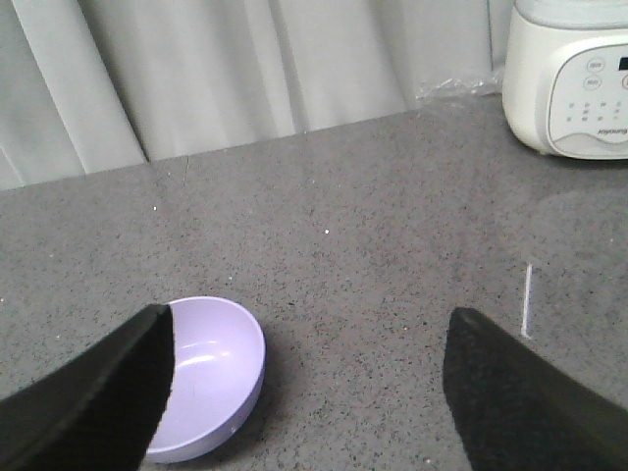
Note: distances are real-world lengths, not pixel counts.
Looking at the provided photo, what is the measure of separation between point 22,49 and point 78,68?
77 millimetres

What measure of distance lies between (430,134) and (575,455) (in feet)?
2.184

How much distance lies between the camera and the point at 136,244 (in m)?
0.587

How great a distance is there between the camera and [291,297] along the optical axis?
479mm

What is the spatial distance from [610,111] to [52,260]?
2.137 feet

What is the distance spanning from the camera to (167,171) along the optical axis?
727 mm

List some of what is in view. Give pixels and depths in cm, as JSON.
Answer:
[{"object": "white kitchen appliance", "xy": [573, 79], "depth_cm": 51.2}, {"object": "bowl", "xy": [211, 373], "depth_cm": 40.6}]

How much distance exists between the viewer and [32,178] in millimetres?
747

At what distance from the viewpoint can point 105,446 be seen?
0.269 feet

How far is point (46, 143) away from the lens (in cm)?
72.3

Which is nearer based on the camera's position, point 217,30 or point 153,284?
point 153,284

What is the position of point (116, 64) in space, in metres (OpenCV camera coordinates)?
(-0.275, -0.218, 0.683)

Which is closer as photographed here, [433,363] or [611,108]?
[433,363]

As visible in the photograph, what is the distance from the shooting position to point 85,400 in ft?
0.248

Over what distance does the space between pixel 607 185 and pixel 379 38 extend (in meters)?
0.359

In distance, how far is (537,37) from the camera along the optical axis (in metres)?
0.526

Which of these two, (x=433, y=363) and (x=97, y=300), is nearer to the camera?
(x=433, y=363)

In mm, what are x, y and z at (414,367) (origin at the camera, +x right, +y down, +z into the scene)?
(82, 120, 398)
